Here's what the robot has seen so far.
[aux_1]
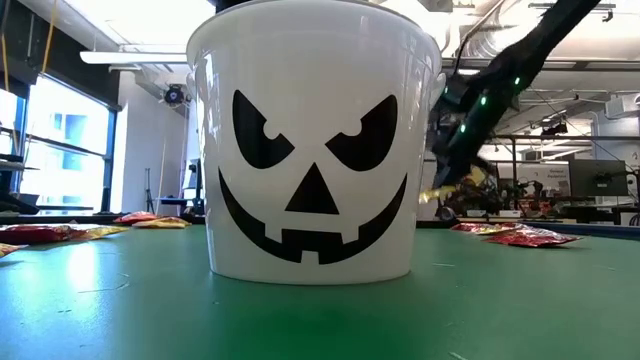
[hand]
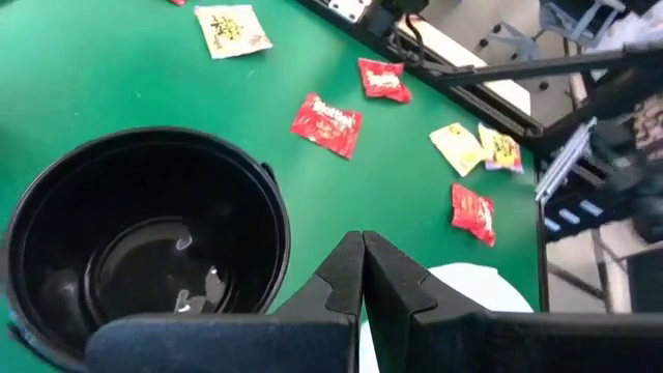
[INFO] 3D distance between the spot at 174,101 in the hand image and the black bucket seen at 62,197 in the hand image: 7.7in.
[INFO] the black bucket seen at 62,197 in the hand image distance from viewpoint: 7.7in.
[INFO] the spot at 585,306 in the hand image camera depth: 67.0in.
